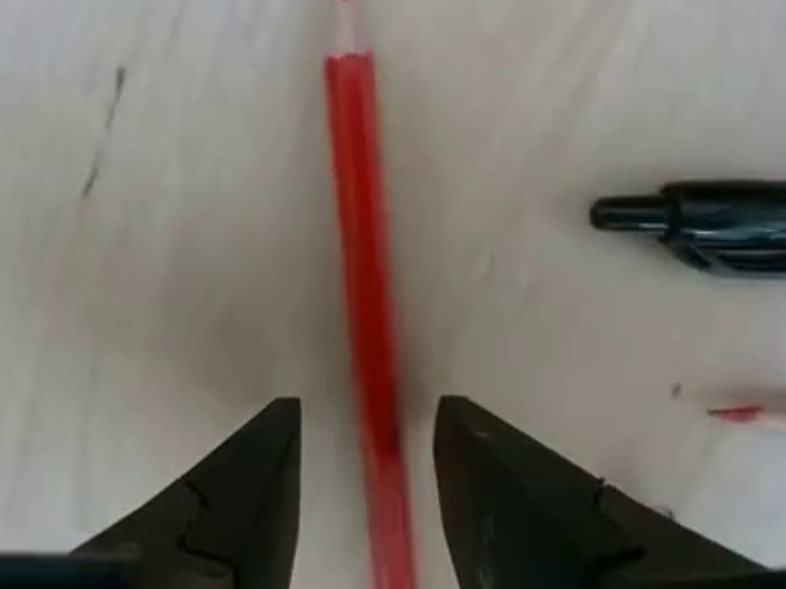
Query: the red pencil at x=352, y=102 less than 10 centimetres from the end effector fingertips
(a) No
(b) Yes
Result: b
